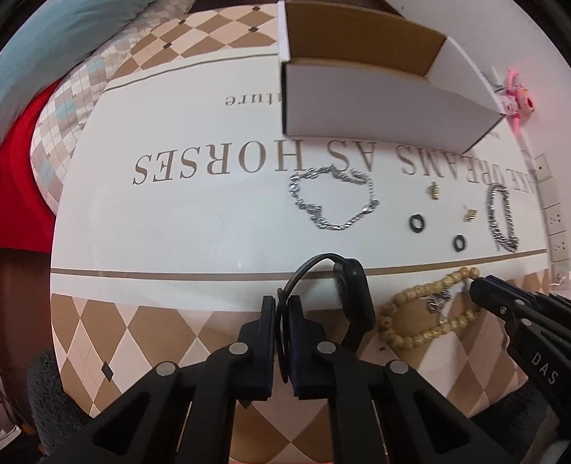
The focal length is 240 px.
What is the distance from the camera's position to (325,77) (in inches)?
4.54

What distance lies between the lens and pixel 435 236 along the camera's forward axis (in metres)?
0.15

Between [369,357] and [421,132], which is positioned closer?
[369,357]

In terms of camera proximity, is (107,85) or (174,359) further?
(107,85)

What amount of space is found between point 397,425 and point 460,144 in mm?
220

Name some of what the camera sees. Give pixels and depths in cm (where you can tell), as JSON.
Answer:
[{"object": "thin silver bracelet", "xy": [331, 203]}, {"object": "open white cardboard box", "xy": [385, 107], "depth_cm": 13.7}, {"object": "blue quilt", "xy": [48, 50]}, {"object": "black watch", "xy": [354, 295], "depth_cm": 11.0}, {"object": "round table", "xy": [163, 218], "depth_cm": 15.6}]

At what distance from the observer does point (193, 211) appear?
0.16 meters

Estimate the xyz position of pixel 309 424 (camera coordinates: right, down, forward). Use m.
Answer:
(0.018, 0.133, 0.121)

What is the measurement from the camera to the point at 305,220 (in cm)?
15.6

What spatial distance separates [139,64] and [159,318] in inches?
12.37

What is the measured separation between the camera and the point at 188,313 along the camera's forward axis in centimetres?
14.0

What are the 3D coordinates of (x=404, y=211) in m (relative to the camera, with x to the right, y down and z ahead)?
(0.088, -0.016, 0.159)

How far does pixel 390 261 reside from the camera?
0.15 meters

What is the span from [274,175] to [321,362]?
0.13 m

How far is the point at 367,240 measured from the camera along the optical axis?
15.3 centimetres

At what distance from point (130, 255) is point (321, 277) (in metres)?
0.14

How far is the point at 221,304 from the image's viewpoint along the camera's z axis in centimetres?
14.2

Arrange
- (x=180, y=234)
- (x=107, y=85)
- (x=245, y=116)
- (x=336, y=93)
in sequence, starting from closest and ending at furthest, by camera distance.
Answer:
(x=336, y=93), (x=180, y=234), (x=245, y=116), (x=107, y=85)
